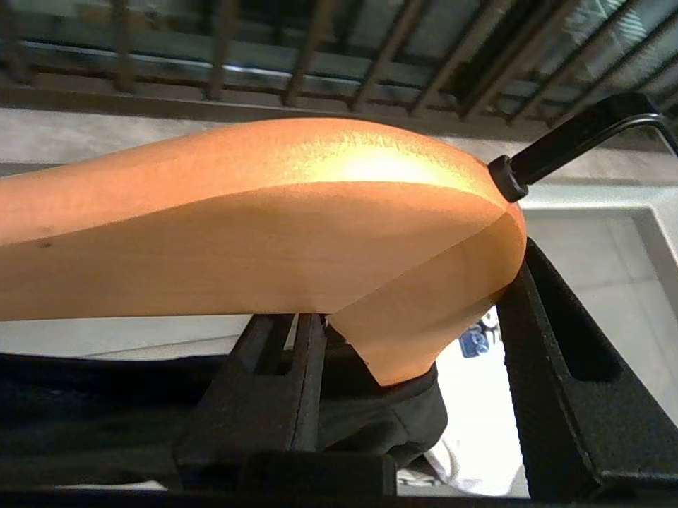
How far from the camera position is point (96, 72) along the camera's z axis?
70.3 centimetres

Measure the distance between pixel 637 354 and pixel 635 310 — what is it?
6.18 inches

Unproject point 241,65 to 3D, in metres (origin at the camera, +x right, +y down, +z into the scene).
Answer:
(-0.153, -0.300, 0.750)

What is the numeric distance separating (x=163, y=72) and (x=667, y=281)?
158.7 centimetres

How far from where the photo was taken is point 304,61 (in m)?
0.76

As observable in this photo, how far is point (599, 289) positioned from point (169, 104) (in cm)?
132.2

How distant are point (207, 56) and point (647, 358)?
57.54 inches

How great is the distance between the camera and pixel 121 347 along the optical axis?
2.984 ft

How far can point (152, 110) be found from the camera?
768 millimetres

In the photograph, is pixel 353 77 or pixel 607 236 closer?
pixel 353 77

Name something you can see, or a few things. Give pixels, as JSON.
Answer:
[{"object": "wooden hanger", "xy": [236, 225]}]

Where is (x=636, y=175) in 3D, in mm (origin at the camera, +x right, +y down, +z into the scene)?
(853, -227, 1261)

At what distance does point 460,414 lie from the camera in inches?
27.07

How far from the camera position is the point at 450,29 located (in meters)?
0.77

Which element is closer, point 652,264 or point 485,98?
point 485,98

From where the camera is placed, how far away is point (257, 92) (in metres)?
0.81

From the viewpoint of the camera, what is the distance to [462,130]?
0.99 m

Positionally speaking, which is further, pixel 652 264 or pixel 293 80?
pixel 652 264
